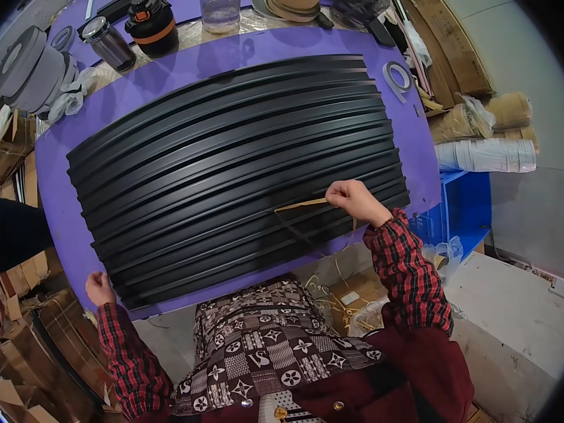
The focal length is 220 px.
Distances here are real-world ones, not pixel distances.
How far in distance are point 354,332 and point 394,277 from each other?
798 millimetres

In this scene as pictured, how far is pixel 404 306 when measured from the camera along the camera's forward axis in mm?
277

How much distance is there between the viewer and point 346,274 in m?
1.322

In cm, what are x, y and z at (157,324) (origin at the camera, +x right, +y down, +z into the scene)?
(-80.2, 72.8, 109.6)

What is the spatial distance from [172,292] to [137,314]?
0.490ft

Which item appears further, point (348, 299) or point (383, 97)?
point (348, 299)

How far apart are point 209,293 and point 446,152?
4.865ft

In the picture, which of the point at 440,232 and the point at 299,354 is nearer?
the point at 299,354

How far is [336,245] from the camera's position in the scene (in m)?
0.515

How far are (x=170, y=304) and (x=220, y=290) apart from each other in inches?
5.39

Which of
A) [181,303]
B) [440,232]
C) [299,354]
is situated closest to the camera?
[299,354]

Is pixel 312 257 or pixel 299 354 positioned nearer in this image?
pixel 299 354

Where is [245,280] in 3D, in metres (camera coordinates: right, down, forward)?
(-0.082, 0.156, 0.471)

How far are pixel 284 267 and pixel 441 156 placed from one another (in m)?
1.288

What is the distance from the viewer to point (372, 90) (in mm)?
473

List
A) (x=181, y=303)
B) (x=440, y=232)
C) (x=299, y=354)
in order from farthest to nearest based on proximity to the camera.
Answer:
(x=440, y=232) > (x=181, y=303) > (x=299, y=354)

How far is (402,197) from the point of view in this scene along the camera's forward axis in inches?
20.73

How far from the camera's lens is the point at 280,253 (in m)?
0.471

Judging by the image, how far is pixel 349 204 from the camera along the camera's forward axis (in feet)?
1.176

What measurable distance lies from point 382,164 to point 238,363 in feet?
1.727

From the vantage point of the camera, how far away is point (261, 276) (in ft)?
1.580

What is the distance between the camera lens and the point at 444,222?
101.4 cm

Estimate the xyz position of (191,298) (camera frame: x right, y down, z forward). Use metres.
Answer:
(-0.209, 0.203, 0.446)
